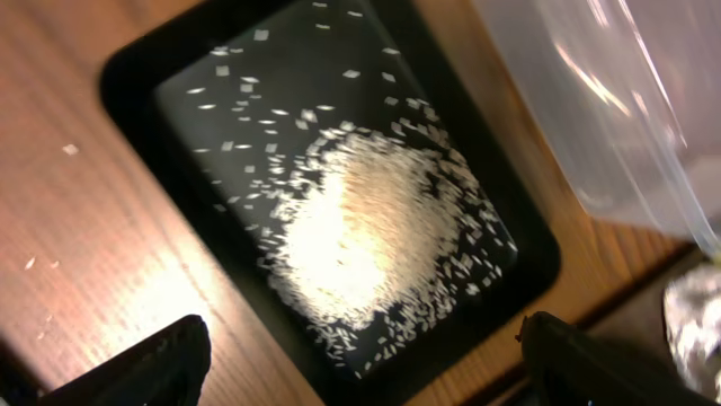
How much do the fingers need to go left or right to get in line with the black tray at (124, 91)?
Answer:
Left 14.1 centimeters
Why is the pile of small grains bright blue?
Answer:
The grains are not blue; they are whitish in colour.
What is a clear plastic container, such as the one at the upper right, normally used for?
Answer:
It is normally used for storing or holding items.
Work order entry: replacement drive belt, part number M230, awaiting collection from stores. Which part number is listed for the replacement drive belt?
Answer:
M230
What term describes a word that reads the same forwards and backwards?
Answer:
A palindrome
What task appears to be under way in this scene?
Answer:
Transferring or scooping small grains
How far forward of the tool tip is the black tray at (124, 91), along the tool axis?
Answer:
15.2 centimeters
